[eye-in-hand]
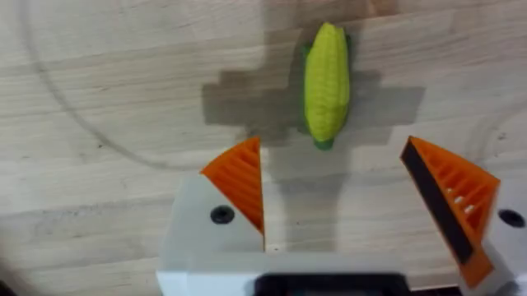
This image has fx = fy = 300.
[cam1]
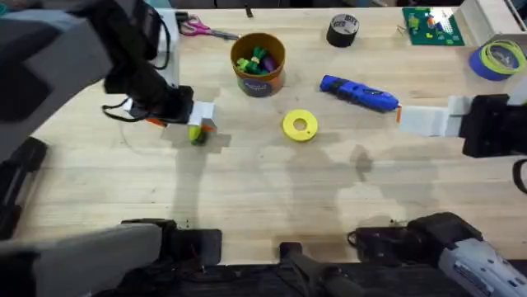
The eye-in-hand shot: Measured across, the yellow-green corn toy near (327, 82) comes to 0.033 metres.
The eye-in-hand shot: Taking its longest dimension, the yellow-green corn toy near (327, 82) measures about 0.092 metres.
